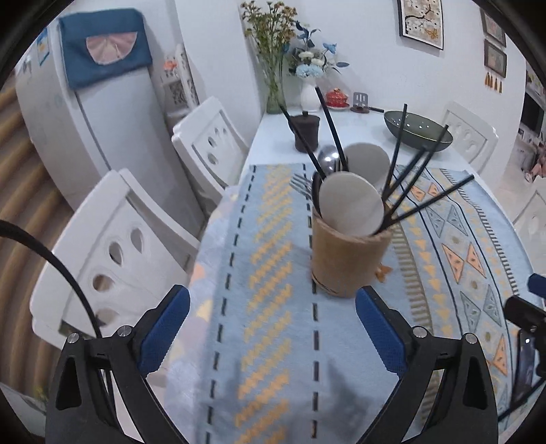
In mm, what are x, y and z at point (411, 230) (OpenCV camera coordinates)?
(254, 5, 318)

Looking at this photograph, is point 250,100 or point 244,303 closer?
point 244,303

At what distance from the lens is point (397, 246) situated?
30.3cm

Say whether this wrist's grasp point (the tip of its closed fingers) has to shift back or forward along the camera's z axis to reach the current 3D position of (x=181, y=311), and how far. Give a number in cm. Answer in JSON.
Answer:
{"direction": "back", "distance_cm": 3.0}

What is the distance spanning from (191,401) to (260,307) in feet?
0.542

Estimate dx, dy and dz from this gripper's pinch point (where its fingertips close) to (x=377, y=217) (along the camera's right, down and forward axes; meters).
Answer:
(0.088, -0.043, 0.026)

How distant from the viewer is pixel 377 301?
0.289ft

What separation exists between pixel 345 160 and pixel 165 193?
106.7cm

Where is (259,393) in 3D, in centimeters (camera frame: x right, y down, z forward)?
(-1.2, 19.6, 19.1)

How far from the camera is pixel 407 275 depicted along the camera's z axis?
0.265 metres

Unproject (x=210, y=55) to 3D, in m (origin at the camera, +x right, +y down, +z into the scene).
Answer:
(-0.229, -0.662, 0.583)

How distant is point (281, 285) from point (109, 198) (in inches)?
13.48

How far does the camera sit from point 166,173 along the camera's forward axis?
3.378 ft

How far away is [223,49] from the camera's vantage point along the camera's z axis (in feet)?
1.858

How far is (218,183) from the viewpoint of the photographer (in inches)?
22.40

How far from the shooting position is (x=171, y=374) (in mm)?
211

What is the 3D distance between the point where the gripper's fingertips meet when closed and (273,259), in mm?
192

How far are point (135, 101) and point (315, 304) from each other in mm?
1055

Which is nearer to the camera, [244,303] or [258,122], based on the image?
[244,303]

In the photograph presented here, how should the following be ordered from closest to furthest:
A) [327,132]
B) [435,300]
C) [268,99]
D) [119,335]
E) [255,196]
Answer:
[119,335]
[435,300]
[255,196]
[327,132]
[268,99]

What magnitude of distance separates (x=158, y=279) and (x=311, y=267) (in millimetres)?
316

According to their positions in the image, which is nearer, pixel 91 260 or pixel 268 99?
pixel 91 260

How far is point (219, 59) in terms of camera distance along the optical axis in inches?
23.65

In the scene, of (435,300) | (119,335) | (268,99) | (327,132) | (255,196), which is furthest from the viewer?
(268,99)

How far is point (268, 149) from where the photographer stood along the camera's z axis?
0.599 meters

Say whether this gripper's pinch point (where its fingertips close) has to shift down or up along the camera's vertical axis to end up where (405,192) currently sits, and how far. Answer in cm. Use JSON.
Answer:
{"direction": "up", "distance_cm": 7.0}

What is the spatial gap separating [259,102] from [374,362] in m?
0.920
